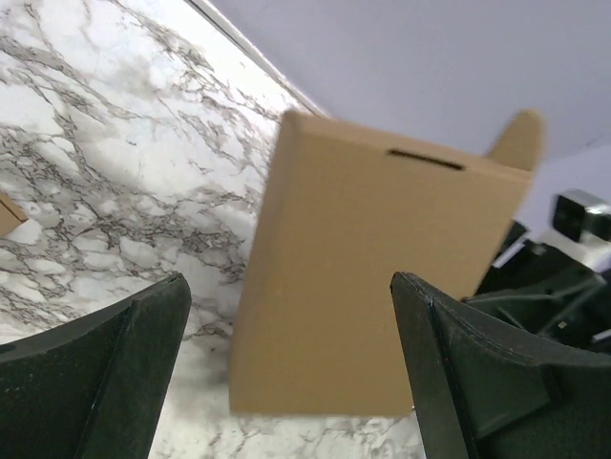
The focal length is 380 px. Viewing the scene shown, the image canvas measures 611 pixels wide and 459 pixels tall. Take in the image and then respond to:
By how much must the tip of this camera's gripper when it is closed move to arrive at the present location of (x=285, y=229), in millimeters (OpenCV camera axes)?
(-9, -22, 107)

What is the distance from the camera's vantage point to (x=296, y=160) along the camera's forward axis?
0.235 metres

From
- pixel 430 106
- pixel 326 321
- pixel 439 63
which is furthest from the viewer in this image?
pixel 430 106

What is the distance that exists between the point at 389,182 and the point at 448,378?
0.599ft

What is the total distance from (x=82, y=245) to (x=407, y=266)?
265mm

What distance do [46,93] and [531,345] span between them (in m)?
0.381

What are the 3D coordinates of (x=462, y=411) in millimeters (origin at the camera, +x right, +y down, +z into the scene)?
(36, 41, 86)

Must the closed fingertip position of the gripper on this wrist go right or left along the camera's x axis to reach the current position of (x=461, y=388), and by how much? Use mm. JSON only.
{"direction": "right", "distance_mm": 43}

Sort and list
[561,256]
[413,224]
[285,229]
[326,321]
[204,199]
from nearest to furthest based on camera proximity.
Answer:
[285,229] < [413,224] < [326,321] < [561,256] < [204,199]

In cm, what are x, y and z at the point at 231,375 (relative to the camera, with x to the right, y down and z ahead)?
(-6.9, 12.4, 33.0)

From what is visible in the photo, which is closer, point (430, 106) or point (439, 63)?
point (439, 63)

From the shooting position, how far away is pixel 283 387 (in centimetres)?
32.6

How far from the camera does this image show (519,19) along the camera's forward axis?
536 mm

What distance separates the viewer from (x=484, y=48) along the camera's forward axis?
0.582m

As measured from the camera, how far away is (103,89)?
0.352 metres

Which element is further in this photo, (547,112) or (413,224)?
(547,112)

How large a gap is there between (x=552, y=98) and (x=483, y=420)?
78.6 cm

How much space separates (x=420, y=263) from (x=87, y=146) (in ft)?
0.996

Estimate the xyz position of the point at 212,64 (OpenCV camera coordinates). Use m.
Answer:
(-0.126, -0.221, 0.484)

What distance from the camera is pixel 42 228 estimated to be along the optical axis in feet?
0.937

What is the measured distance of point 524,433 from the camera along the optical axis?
0.210 ft

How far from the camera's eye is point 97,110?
34.3 centimetres

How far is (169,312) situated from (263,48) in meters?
0.559

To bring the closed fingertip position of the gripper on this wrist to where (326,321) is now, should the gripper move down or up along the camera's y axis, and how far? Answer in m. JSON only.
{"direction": "down", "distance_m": 0.051}

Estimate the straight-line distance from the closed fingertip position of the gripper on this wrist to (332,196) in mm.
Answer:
115

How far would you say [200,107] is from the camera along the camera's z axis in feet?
1.471

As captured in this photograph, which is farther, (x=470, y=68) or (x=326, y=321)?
(x=470, y=68)
